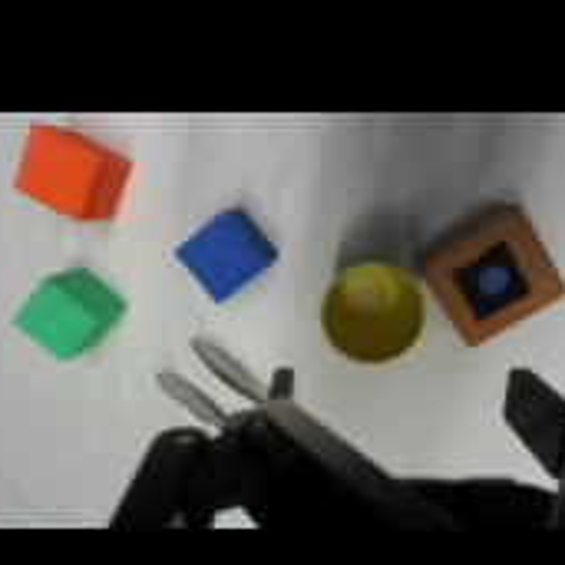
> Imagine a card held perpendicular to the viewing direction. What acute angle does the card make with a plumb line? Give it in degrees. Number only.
76
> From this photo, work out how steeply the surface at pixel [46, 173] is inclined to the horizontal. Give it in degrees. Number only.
1
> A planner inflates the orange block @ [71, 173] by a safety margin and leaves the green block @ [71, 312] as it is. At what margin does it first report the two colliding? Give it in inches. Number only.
2.1
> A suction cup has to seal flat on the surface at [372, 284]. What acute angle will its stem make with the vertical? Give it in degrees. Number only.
4
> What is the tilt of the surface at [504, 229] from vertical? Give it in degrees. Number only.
86
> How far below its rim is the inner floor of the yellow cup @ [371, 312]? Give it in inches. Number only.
2.9
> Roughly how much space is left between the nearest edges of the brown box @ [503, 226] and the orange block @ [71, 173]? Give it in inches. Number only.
10.0
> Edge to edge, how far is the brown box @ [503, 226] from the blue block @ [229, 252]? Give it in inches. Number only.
4.6
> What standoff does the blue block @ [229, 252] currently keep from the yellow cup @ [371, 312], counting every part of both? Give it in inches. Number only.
2.0
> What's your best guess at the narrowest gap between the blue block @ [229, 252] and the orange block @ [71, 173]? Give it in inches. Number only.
3.0
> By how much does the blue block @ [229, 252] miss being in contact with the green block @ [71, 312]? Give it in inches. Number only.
3.6
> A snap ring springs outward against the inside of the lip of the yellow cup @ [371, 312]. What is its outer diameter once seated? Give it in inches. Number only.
2.7
